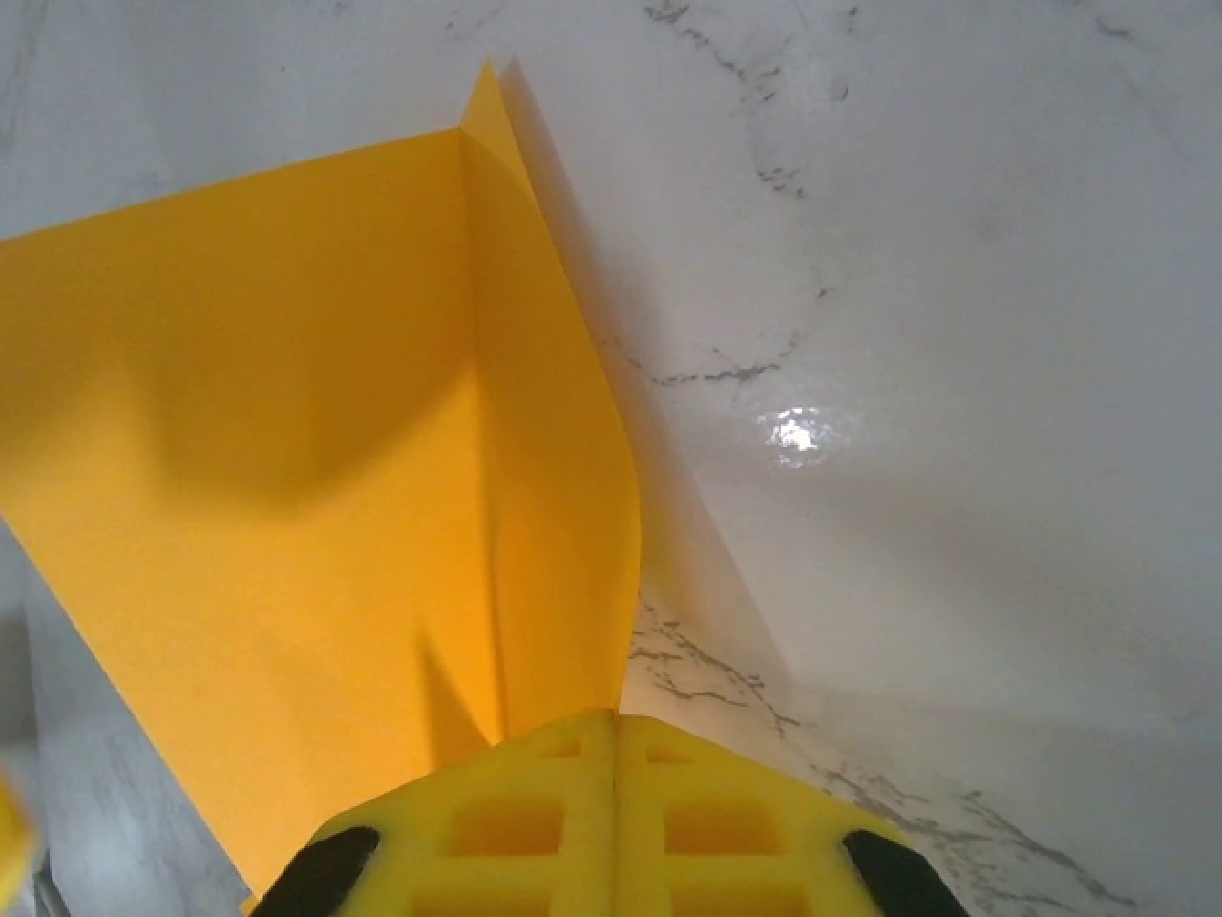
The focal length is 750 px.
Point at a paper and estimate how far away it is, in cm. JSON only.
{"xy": [319, 482], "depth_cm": 10.7}
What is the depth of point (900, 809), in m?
0.08
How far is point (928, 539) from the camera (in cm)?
7.6
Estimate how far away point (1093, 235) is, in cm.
6.4
